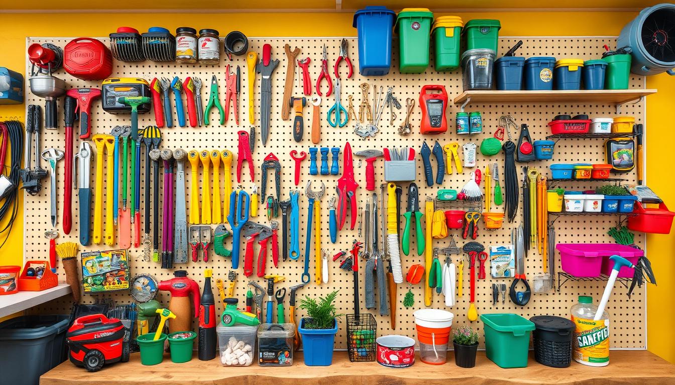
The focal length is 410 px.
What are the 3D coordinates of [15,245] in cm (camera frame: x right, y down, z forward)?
(-180, 30, 229)

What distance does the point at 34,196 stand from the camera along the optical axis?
7.47ft

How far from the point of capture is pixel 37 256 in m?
2.27

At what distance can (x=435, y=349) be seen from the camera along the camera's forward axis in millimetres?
2080

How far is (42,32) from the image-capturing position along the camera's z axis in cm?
231

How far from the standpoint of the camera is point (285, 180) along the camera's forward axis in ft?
7.50

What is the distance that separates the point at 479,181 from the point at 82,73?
2242 millimetres

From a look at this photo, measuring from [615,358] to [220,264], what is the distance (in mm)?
2173

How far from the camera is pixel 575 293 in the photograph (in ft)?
7.55

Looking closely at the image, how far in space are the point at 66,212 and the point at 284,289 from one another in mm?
1268

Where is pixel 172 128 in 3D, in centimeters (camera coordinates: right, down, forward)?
(-92, -36, 228)

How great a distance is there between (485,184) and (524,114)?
45 centimetres

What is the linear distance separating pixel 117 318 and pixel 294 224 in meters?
1.07

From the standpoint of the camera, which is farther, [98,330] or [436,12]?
[436,12]

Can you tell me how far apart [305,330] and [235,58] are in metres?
1.52

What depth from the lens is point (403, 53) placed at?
7.07 feet

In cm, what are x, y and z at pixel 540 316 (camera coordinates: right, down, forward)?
(113, 69, 227)

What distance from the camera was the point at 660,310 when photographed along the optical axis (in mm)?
2328

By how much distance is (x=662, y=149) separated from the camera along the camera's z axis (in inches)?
92.0
